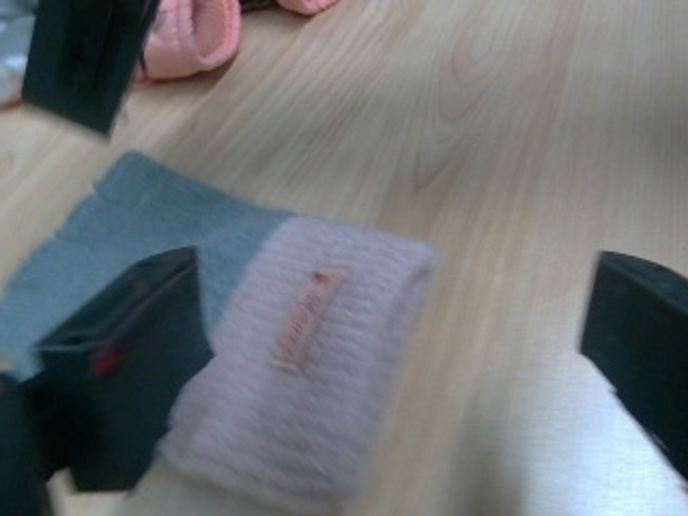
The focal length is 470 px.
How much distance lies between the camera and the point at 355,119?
9.20 inches

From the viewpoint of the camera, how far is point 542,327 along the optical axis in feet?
0.50

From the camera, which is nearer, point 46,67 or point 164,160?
point 46,67

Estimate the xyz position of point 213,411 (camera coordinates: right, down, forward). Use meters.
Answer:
(-0.042, 0.050, 0.153)

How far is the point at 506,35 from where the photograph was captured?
0.26 meters

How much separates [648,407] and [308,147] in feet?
0.59

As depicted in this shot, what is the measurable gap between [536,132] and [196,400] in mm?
180

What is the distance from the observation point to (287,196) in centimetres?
20.7

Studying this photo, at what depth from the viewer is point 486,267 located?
170mm

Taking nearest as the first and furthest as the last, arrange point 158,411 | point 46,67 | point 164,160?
point 158,411 < point 46,67 < point 164,160

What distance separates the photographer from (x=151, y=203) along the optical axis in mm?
210

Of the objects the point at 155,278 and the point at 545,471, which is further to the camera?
the point at 545,471

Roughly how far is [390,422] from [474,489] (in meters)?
0.03

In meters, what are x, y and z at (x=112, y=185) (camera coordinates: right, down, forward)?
(-0.109, -0.034, 0.221)

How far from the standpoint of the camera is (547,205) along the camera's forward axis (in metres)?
0.18

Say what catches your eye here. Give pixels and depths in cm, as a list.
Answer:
- grey glove (310, 347): 16.1 cm

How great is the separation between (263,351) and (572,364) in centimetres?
10.2

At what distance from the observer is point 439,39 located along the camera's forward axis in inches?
10.54
